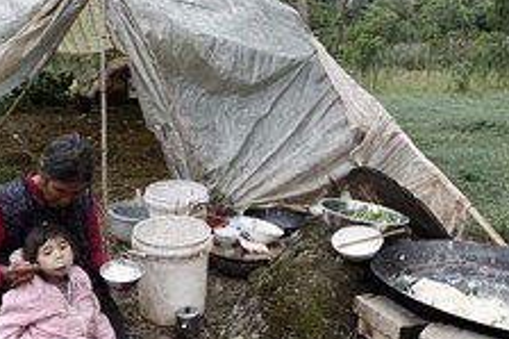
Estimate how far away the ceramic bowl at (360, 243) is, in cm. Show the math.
Edge pixels: (330, 243), (384, 243)
Physical size ~ 26.5 cm
Size in the image = 384 - 330 = 54 px
Focal length ~ 530 px
Distance = focal length * physical size / size in the image = 530 * 26.5 / 54 = 260.1 cm
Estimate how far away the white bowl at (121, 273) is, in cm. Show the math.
Edge pixels: (100, 275), (142, 275)
Physical size ~ 20.8 cm
Size in the image = 142 - 100 = 42 px
Distance = focal length * physical size / size in the image = 530 * 20.8 / 42 = 262.5 cm
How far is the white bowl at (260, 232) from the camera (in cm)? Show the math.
Edge pixels: (239, 223), (284, 235)
Physical size ~ 31.7 cm
Size in the image = sqrt((284 - 239)**2 + (235 - 223)**2) = 47 px
Distance = focal length * physical size / size in the image = 530 * 31.7 / 47 = 357.5 cm
